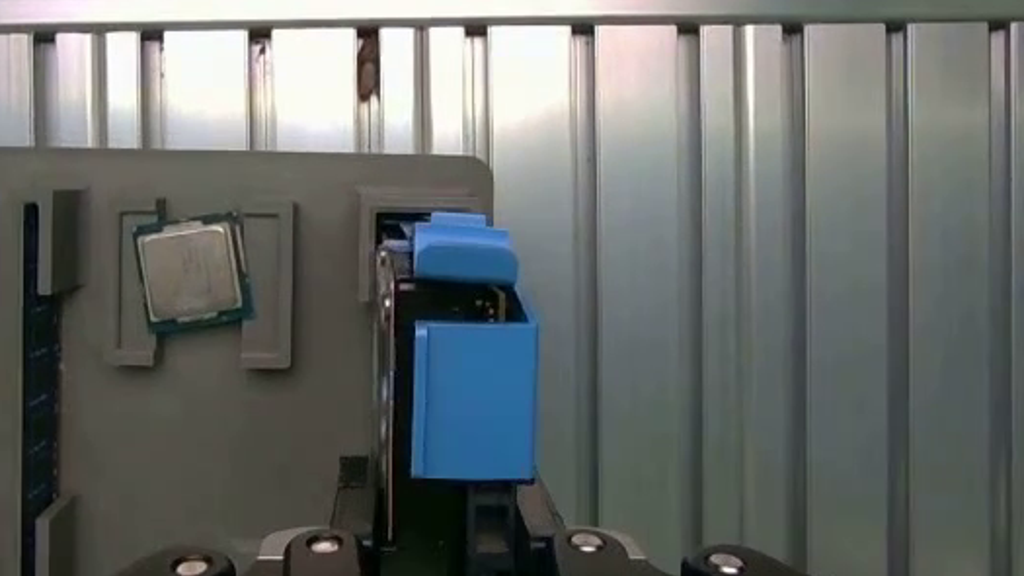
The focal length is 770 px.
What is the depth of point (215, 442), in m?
0.277
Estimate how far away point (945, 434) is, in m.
0.291
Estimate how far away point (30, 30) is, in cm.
28.5
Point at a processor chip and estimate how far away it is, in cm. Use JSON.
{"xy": [194, 274], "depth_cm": 26.5}
